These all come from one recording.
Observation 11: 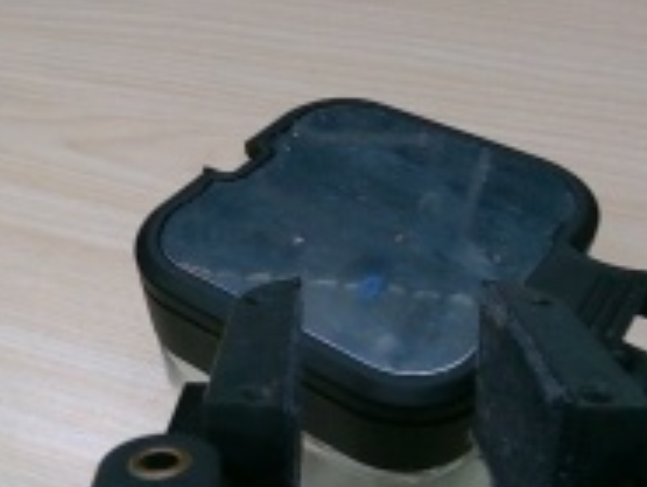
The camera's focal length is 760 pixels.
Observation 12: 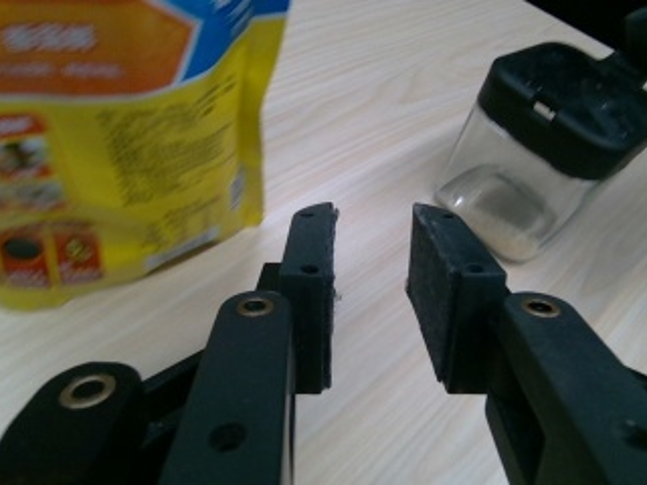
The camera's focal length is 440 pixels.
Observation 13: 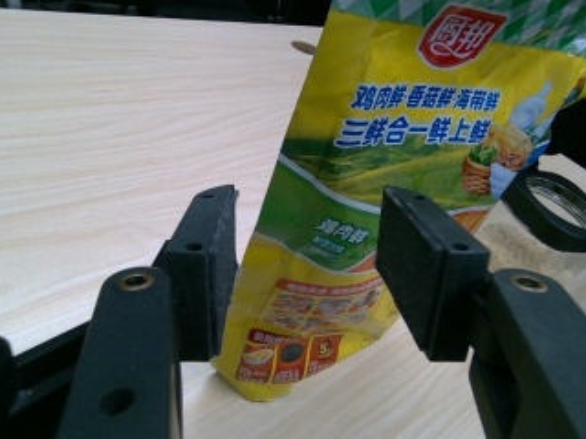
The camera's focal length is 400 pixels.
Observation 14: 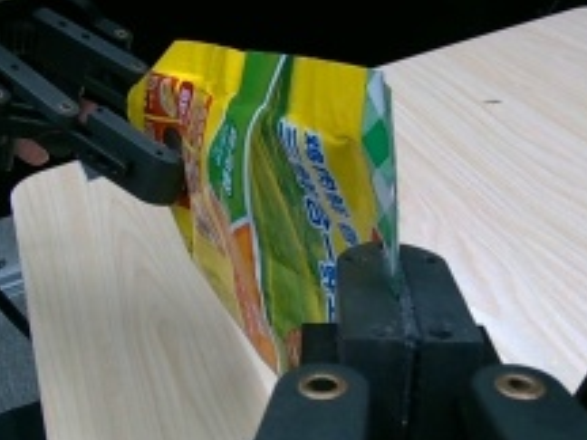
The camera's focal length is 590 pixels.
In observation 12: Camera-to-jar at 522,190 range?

Somewhere near 21.2 cm.

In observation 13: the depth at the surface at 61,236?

The depth is 23.4 cm.

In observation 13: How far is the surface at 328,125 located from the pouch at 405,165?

Around 2.7 cm.

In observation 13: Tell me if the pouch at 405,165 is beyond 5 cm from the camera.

Yep.

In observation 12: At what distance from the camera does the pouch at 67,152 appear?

13.4 cm from the camera.

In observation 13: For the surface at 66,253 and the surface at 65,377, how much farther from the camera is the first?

16.4 cm.

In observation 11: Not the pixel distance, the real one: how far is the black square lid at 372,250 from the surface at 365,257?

About 0.2 cm.

